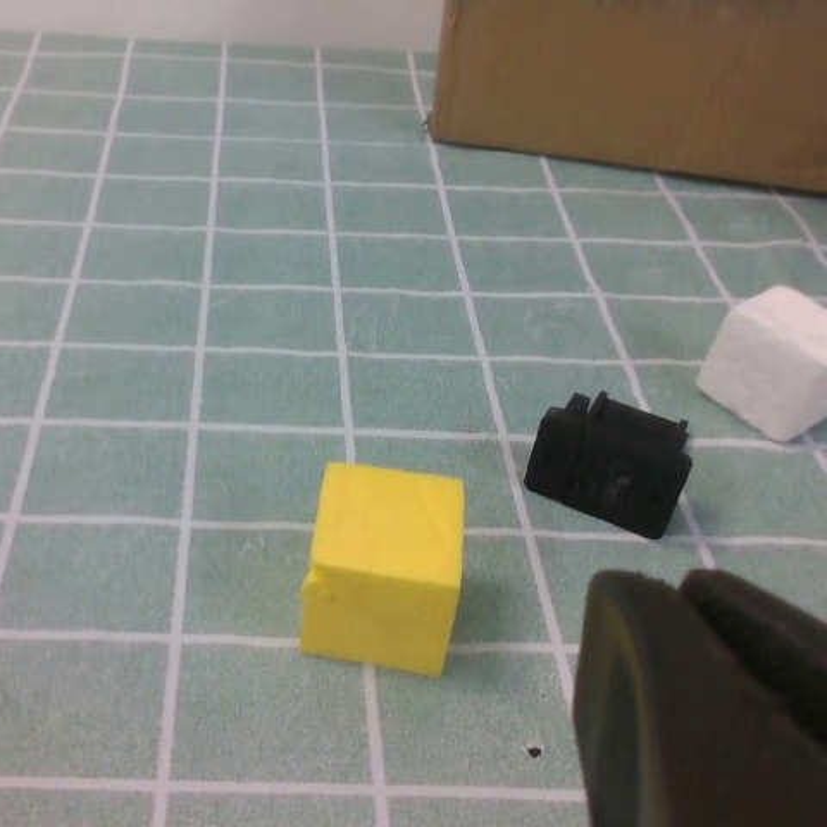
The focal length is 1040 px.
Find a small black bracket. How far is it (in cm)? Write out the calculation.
Position in the image: (610, 460)
Edges: (591, 514), (630, 407)
Size in pixels = √((630 - 591)² + (514 - 407)²) = 114 px
True size ≈ 3.2 cm
Depth = focal length × true size / size in pixels = 1040 × 3.2 / 114 = 29.2 cm
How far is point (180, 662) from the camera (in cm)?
25.8
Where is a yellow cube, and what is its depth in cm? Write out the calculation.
Position in the image: (381, 590)
Edges: (367, 662), (403, 471)
Size in pixels = √((403 - 367)² + (662 - 471)²) = 194 px
True size ≈ 4.8 cm
Depth = focal length × true size / size in pixels = 1040 × 4.8 / 194 = 25.7 cm
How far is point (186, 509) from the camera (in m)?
0.30
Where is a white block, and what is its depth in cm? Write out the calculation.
Position in the image: (764, 371)
Edges: (742, 418), (817, 305)
Size in pixels = √((817 - 742)² + (418 - 305)²) = 136 px
True size ≈ 4.0 cm
Depth = focal length × true size / size in pixels = 1040 × 4.0 / 136 = 30.6 cm
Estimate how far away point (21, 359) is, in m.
0.35
